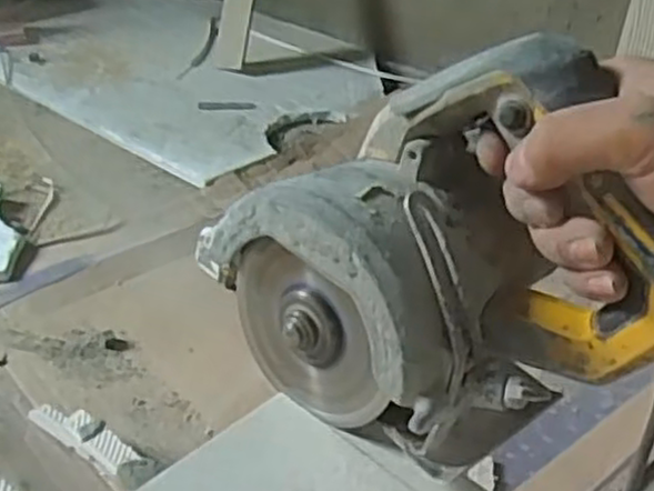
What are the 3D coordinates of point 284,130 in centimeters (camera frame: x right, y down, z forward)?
(-7.3, -19.9, 140.1)

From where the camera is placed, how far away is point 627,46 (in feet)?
4.065

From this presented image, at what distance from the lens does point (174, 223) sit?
3.744 ft

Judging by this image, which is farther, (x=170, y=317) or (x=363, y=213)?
(x=170, y=317)

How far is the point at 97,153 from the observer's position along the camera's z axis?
1321 millimetres

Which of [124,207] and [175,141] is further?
[175,141]

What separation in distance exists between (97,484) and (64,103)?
0.858 metres

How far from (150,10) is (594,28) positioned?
3.290 feet

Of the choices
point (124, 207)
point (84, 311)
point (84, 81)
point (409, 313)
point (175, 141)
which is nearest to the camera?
point (409, 313)

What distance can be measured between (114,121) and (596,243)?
117.9 cm

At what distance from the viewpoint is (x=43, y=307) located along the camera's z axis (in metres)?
0.976

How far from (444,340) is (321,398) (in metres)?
0.078

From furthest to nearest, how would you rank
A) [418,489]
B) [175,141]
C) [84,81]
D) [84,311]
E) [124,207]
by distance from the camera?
[84,81] → [175,141] → [124,207] → [84,311] → [418,489]

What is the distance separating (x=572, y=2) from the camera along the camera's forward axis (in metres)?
1.355

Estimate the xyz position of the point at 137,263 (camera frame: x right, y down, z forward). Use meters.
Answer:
(-0.248, 0.024, 1.056)

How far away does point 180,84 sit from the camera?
149.2 centimetres

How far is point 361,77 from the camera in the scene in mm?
1571

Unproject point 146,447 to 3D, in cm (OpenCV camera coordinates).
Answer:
(-18.4, 20.4, 82.2)

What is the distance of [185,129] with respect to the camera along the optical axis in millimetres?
1352

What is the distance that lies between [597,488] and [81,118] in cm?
101.1

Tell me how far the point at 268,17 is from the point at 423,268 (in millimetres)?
1549

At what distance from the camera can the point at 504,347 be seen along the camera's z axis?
34.9cm

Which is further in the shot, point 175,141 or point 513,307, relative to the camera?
point 175,141
